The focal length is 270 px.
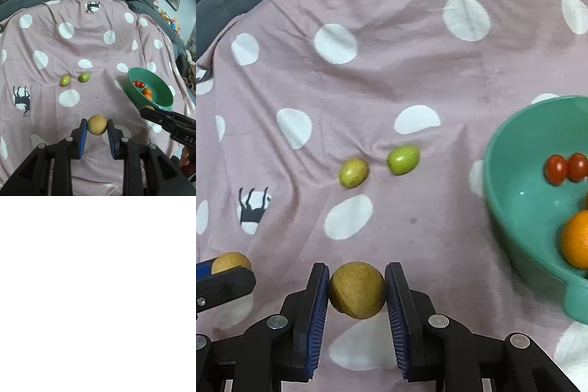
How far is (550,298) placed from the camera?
0.152 m

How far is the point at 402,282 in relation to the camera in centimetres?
10.5

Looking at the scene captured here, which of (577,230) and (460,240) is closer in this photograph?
(577,230)

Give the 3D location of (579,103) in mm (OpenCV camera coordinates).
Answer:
(193, -92, 216)

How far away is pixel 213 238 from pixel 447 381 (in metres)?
0.440

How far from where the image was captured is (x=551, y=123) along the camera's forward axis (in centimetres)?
23.5

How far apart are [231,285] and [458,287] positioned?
0.533 ft

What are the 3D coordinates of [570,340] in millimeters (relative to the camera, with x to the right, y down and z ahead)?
(134, 102, 147)

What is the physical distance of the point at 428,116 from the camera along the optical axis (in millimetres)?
394

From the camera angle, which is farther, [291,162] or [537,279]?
[291,162]

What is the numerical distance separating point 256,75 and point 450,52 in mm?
328

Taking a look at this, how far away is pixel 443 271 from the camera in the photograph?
22.8 centimetres

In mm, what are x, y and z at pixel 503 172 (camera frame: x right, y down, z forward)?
(99, -20, 226)

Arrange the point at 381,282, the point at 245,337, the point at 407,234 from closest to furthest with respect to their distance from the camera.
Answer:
the point at 245,337 < the point at 381,282 < the point at 407,234

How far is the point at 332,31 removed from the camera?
1.156ft

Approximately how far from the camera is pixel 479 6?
0.305 metres

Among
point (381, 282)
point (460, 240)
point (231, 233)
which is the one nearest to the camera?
point (381, 282)

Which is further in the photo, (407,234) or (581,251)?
(407,234)

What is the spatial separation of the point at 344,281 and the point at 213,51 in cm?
58.2

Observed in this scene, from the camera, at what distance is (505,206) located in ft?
0.767

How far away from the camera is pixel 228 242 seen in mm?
372

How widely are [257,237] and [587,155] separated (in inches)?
16.14

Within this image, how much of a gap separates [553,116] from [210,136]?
23.04 inches
